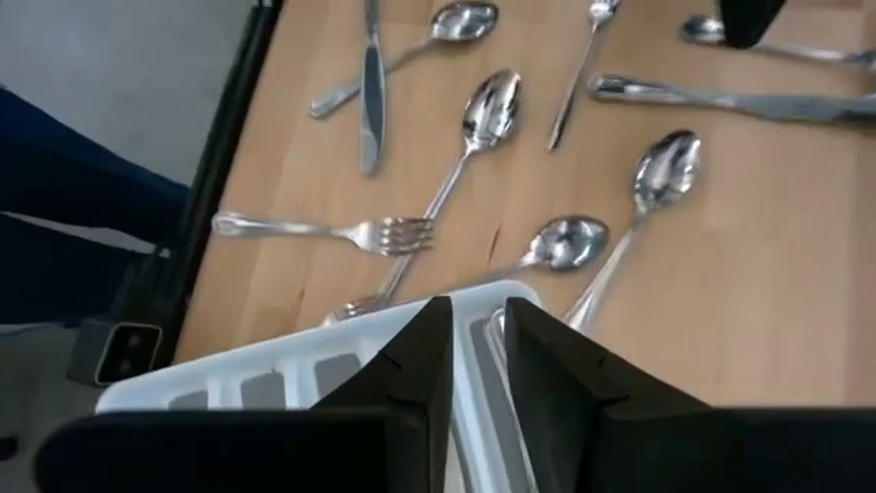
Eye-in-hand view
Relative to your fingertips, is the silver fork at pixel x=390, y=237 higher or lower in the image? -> In the image, the silver fork at pixel x=390, y=237 appears higher than the fingertips.
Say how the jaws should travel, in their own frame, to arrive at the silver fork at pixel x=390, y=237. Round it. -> Using the gripper's own axes, the move from the fingertips to the silver fork at pixel x=390, y=237 is 5cm to the left, 6cm down and 23cm forward.
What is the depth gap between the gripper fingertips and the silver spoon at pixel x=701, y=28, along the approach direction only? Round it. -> Approximately 29cm.
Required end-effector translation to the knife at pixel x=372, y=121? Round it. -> 6cm to the left, 2cm up and 28cm forward in the hand's frame.
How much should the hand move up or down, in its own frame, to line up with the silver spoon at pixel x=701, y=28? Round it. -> In the gripper's frame, the vertical correction needed to align with the silver spoon at pixel x=701, y=28 is 9cm up.
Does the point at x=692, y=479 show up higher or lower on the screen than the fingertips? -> In the picture, the point at x=692, y=479 appears lower than the fingertips.
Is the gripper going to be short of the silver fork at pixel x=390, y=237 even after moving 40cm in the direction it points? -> Nope.
